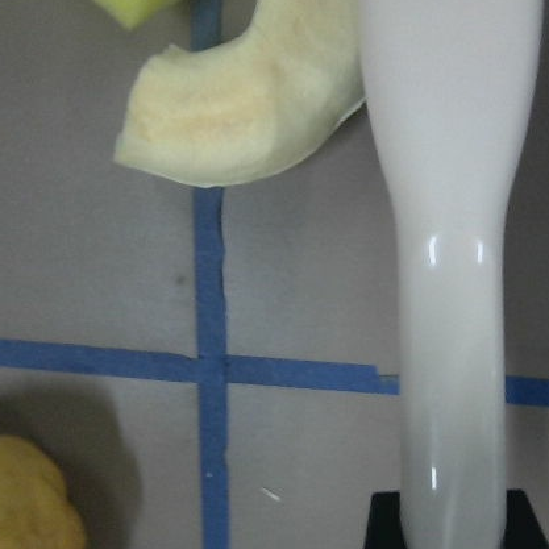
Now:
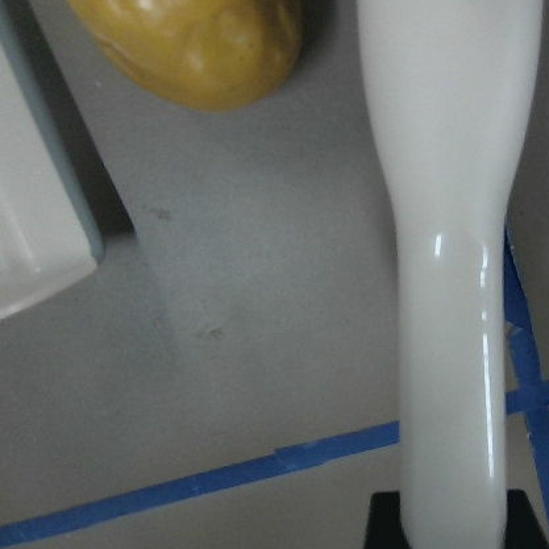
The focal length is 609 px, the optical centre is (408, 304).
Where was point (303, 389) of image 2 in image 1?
out of view
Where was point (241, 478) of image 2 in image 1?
out of view
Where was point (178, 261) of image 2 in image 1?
out of view
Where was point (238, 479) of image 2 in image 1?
out of view
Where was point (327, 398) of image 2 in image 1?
out of view
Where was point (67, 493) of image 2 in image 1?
out of view
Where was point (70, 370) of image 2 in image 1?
out of view
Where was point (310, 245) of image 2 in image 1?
out of view
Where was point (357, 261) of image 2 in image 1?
out of view
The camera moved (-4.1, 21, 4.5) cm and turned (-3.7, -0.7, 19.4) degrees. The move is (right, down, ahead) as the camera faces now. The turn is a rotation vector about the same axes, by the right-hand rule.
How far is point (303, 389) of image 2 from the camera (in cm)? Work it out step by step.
In image 1: out of view, so can't triangulate
Estimated depth ≈ 22.6 cm
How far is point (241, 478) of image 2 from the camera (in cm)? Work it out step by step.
In image 1: out of view, so can't triangulate
Estimated depth ≈ 23.6 cm
